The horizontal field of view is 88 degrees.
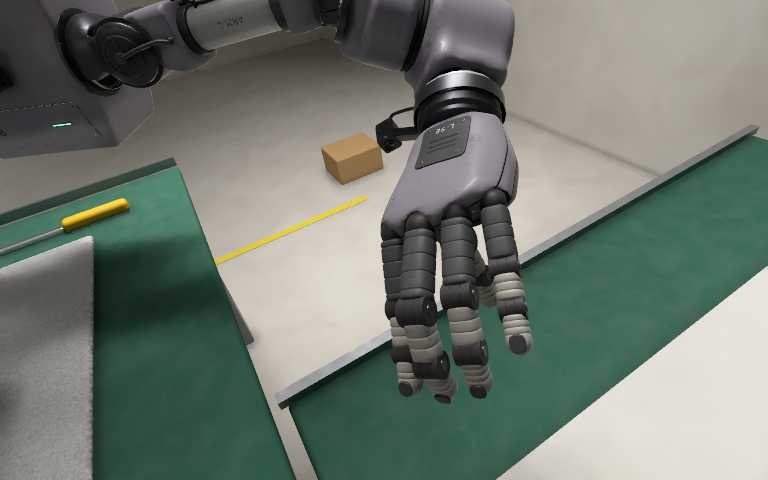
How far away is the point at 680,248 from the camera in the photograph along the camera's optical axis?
0.791 m

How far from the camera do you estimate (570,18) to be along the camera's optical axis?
2.296 m

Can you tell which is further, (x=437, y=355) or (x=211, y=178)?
(x=211, y=178)

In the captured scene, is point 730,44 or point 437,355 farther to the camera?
point 730,44

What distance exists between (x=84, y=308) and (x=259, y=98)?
361.9cm

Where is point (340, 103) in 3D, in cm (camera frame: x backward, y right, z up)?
(-362.8, -39.9, 125.3)

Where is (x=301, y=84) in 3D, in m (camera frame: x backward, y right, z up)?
(-4.156, -0.868, 1.635)

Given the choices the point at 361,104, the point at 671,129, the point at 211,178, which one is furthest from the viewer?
the point at 361,104

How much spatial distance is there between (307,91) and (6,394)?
3753 mm

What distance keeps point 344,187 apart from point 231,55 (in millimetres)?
3660

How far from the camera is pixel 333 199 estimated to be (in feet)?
8.048

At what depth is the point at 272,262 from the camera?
2.075m

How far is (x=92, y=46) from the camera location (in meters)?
0.578

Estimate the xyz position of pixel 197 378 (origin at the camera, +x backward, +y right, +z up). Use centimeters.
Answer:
(-66.1, -31.2, -23.2)

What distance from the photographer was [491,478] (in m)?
0.526

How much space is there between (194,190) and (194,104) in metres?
1.823

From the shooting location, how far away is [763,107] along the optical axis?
1.711 m

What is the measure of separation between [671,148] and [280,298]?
7.148 ft

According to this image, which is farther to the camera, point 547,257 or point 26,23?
point 547,257

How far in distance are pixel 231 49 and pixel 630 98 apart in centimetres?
466.2

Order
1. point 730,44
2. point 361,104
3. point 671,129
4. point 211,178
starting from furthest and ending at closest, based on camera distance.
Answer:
point 361,104 > point 211,178 > point 671,129 > point 730,44

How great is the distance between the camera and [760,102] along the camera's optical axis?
171.3 cm

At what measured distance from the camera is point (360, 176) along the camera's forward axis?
2.592 meters
